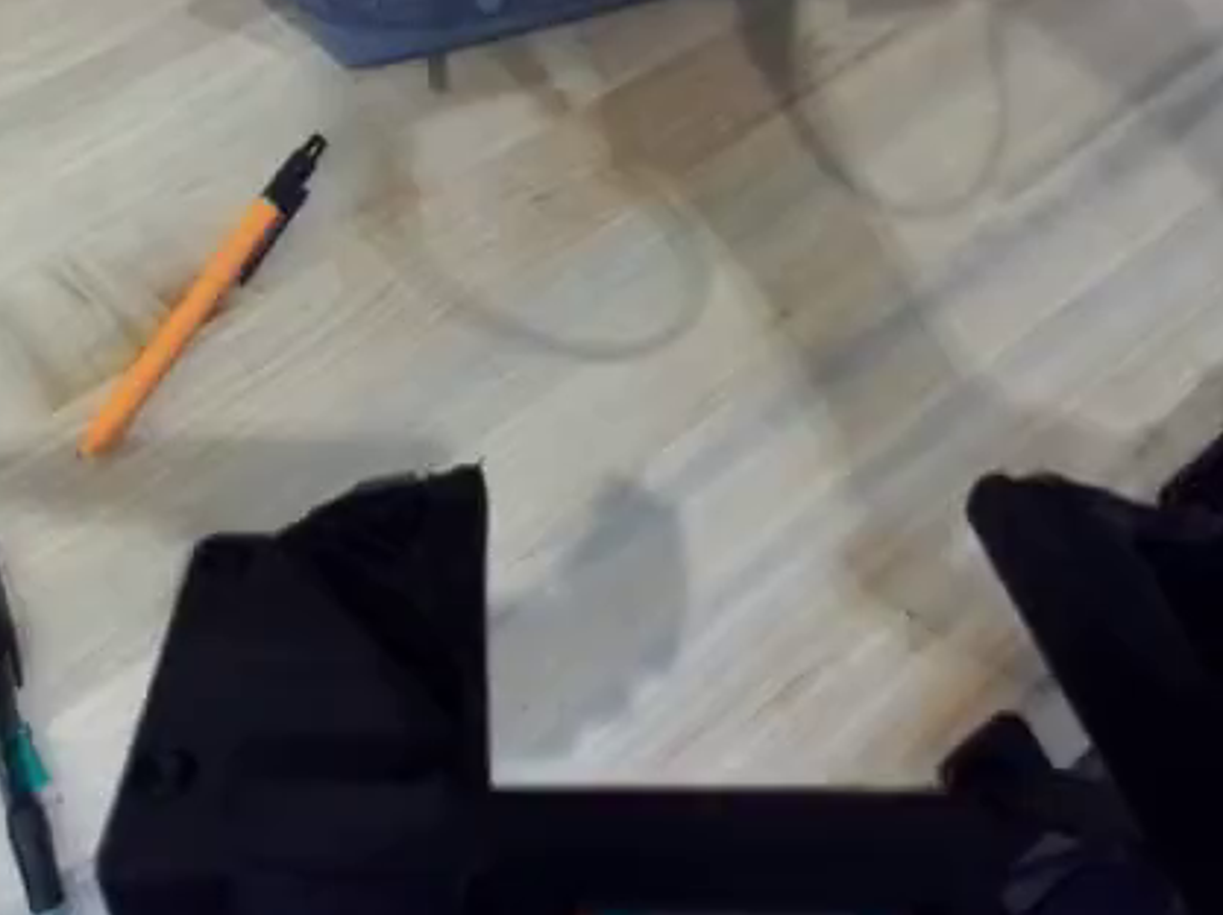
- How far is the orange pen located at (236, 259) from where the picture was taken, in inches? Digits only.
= 15.5
